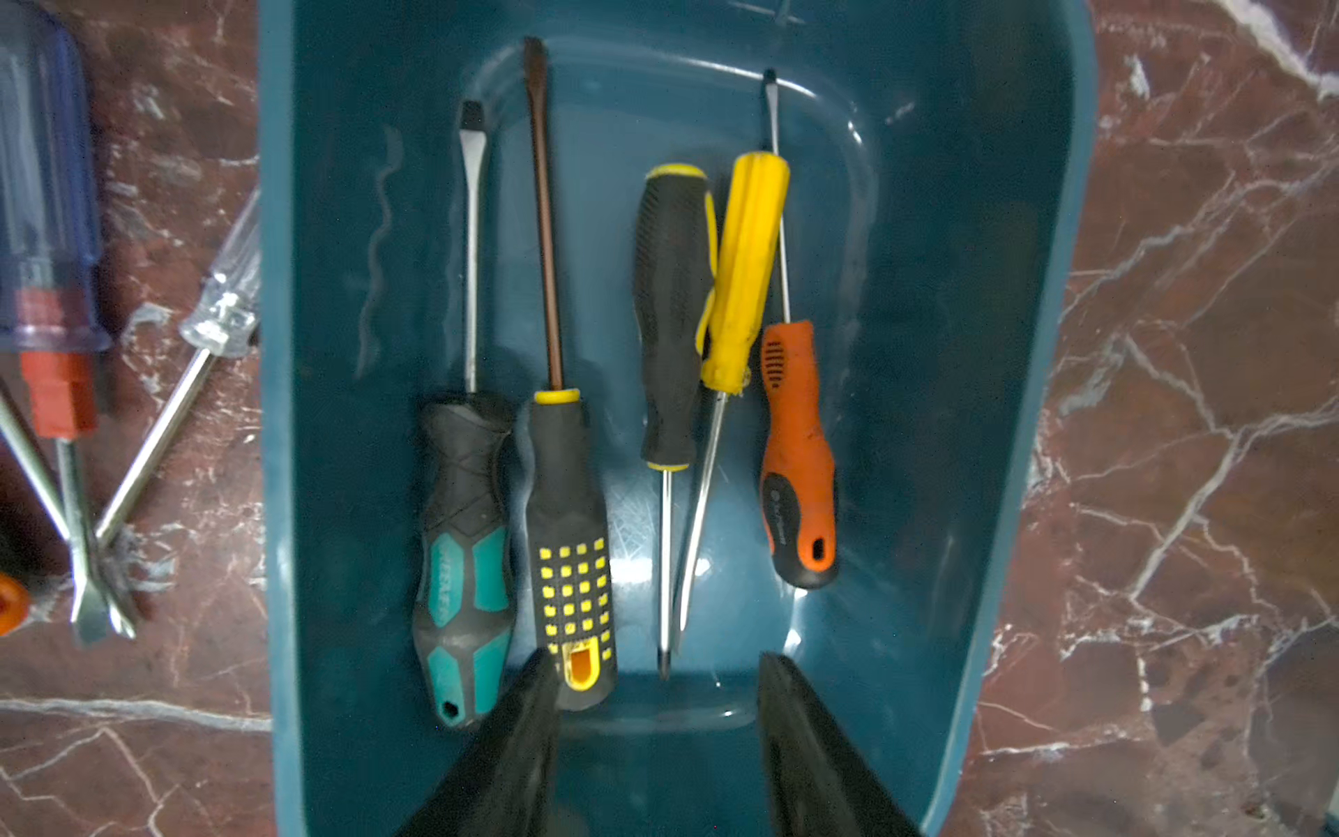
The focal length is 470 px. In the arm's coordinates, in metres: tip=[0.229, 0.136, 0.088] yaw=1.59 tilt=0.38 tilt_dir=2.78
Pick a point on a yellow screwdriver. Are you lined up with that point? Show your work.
Yellow screwdriver: at (760, 181)
Where the gripper would land: (629, 538)
Gap right in the image ≈ 0.037 m
Gap up in the image ≈ 0.108 m
Image right, in the arm's axes = (cos(yaw), sin(yaw)) = (cos(1.59), sin(1.59)) = (-0.019, 1.000)
Image up, in the arm's axes = (-sin(yaw), cos(yaw)) = (-1.000, -0.019)
Move = gap right × image right + gap up × image up = 0.037 × (-0.019, 1.000) + 0.108 × (-1.000, -0.019) = (-0.109, 0.035) m
New position = tip + move = (0.229, 0.136) + (-0.109, 0.035) = (0.120, 0.171) m
Distance to move = √((-0.109)² + 0.035²) = 0.114 m
Lined up (within 0.02 m)? 0.114 ≥ 0.02, so no
